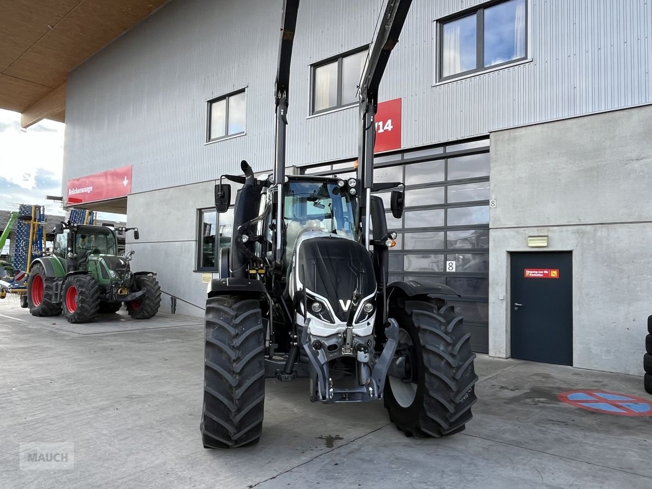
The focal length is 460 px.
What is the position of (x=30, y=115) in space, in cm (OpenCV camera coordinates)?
(-1535, -671, 2378)

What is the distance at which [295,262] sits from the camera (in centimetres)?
408

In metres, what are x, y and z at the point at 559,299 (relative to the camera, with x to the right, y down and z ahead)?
(3.71, 0.87, 7.26)

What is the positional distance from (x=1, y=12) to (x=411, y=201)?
1435cm

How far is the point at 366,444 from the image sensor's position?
3.77 m

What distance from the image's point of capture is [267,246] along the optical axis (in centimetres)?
502

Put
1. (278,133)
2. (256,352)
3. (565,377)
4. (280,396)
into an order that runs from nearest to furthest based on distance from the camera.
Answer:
(256,352)
(278,133)
(280,396)
(565,377)

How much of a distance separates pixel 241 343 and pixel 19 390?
349 centimetres

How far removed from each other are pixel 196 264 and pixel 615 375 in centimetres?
1014

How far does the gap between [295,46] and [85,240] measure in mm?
7458

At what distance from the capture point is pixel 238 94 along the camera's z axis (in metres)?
12.5

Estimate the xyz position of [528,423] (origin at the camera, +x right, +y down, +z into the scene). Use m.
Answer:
(1.94, 1.71, 4.38)

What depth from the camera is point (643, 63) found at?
21.6 feet

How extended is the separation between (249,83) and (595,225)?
893 cm

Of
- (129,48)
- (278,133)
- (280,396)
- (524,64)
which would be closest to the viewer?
(278,133)

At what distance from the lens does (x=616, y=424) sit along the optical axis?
14.5 feet

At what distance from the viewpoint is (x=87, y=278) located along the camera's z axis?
10.4 metres

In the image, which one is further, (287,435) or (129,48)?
(129,48)

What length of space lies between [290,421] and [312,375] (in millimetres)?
1026

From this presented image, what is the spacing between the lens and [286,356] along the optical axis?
445 centimetres

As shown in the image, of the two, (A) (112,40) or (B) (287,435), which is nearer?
(B) (287,435)

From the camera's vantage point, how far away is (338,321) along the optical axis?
11.6 ft
